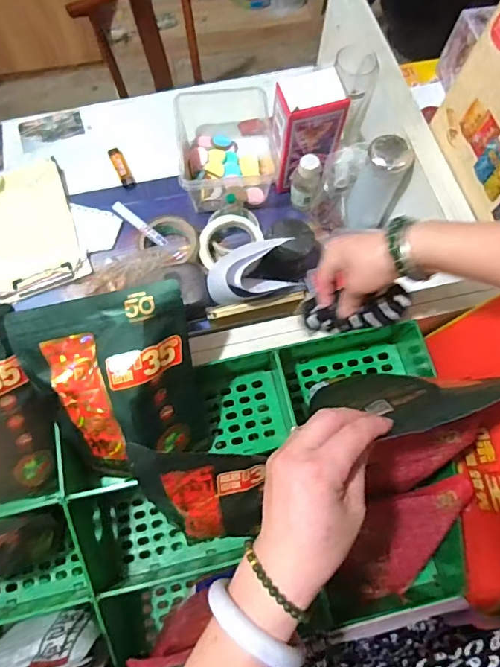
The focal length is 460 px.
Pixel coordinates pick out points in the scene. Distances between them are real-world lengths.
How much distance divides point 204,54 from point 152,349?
1590 mm

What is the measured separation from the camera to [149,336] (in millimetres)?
422

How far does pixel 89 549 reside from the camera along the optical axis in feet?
1.82

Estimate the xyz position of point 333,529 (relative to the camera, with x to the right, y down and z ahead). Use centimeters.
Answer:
(5.2, 12.2, 30.4)

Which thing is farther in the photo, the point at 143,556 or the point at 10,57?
the point at 10,57

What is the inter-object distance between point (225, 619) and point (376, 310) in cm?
31.8

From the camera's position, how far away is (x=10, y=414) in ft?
1.48

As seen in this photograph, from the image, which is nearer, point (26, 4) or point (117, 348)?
point (117, 348)

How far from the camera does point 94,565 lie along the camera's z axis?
0.56 m

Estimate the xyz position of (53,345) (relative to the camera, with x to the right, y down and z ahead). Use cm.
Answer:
(-18.3, 1.0, 42.3)

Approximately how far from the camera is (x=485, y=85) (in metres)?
0.51

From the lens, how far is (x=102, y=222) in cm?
74.5

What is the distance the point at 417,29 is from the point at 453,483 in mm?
1584

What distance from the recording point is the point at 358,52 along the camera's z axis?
0.68 meters

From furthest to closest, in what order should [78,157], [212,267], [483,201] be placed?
[78,157], [212,267], [483,201]

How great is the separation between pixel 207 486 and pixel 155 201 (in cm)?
50.6

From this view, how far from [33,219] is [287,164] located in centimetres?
42.9

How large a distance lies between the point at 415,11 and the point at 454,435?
1534mm

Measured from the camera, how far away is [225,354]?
0.52m

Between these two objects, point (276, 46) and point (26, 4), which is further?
point (276, 46)

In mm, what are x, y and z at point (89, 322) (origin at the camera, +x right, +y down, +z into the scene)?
(-146, -11, 411)

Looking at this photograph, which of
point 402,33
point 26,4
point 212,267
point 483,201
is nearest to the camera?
point 483,201

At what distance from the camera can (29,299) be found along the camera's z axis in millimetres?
705
